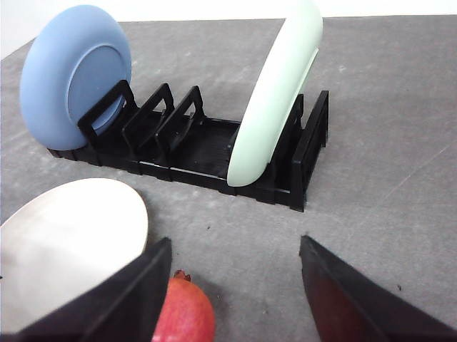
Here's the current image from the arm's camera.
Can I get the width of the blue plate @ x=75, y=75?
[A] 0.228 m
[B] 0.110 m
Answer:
B
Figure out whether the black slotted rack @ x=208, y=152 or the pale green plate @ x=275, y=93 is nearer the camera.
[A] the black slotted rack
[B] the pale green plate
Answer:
B
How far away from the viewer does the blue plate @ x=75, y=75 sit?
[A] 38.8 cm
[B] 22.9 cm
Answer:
A
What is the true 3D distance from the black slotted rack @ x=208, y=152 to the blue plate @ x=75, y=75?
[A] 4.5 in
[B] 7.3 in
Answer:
B
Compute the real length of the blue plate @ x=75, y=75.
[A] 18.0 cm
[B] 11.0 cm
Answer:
A
